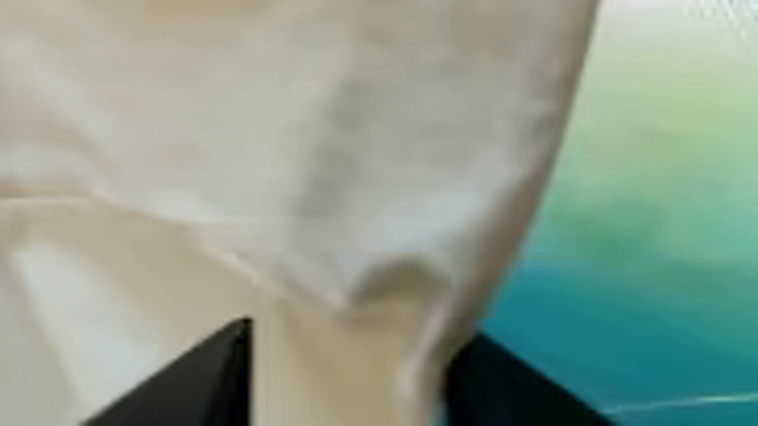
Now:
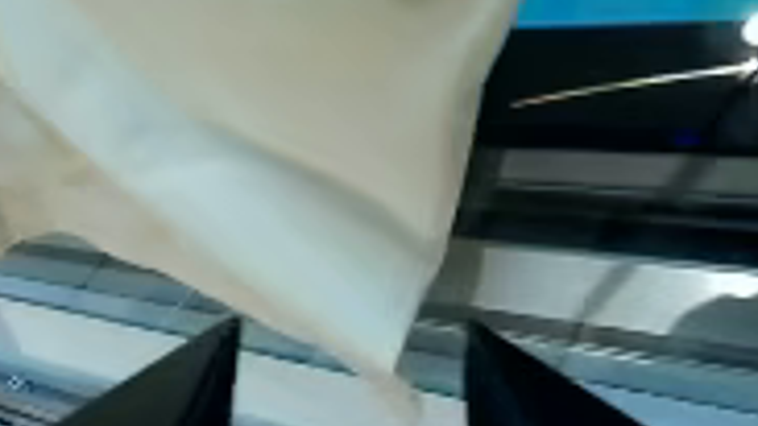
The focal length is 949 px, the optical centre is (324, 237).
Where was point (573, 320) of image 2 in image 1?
out of view
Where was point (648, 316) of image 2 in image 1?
out of view
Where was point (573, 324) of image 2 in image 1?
out of view
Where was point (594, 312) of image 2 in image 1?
out of view
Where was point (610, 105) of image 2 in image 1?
out of view
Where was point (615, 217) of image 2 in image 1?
out of view
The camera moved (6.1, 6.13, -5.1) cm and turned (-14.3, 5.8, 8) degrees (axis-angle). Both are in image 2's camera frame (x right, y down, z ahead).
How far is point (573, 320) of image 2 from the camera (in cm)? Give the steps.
In image 1: out of view, so can't triangulate
Depth ≈ 25.7 cm
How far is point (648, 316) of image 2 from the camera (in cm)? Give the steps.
In image 1: out of view, so can't triangulate
Depth ≈ 24.4 cm
